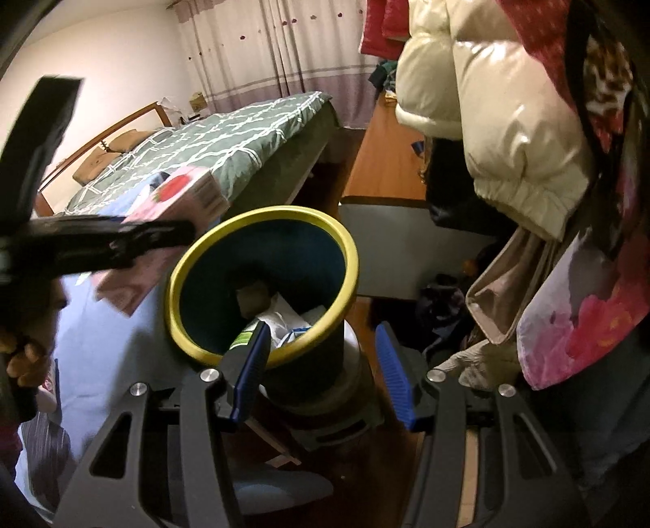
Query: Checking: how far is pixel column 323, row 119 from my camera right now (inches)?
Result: approx. 65.2 inches
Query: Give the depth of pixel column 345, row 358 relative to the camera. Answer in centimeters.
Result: approx. 42.6 centimeters
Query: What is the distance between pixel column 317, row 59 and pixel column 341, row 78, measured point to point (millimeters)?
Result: approx. 357 millimeters
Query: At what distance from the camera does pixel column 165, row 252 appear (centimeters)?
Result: approx. 14.7 centimeters
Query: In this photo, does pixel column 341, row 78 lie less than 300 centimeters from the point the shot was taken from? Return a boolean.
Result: true
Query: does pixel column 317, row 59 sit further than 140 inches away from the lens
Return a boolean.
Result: false
